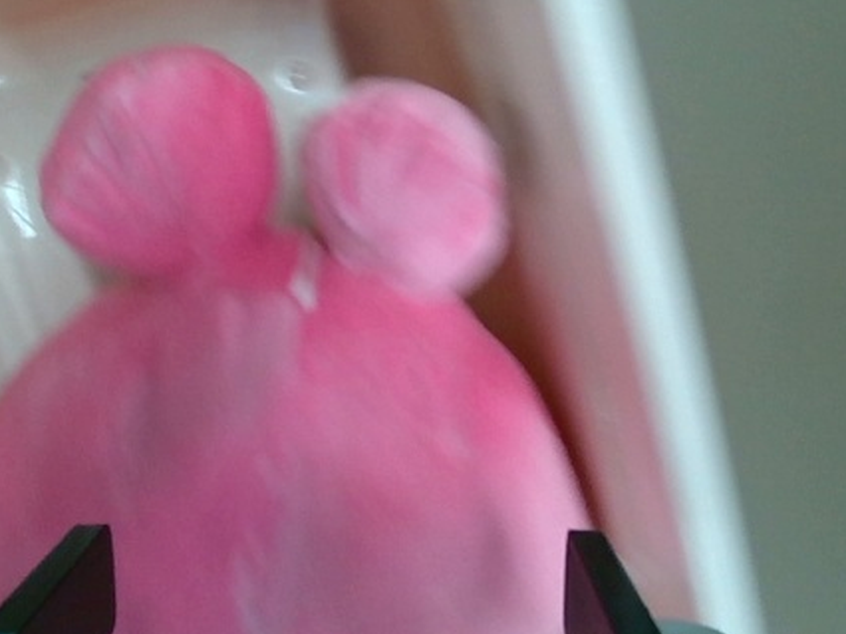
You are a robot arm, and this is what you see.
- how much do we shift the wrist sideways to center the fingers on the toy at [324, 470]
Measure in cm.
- From here, 0.7 cm to the left.
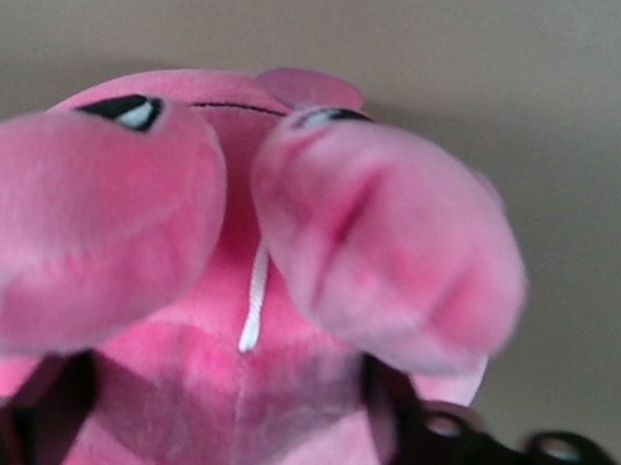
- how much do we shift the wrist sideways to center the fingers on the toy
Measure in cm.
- From here, 0.3 cm to the left.
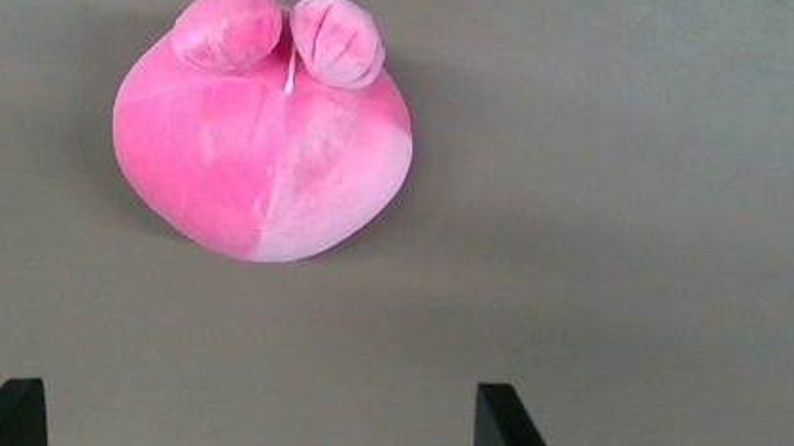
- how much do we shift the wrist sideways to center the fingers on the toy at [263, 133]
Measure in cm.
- From here, 1.6 cm to the left.
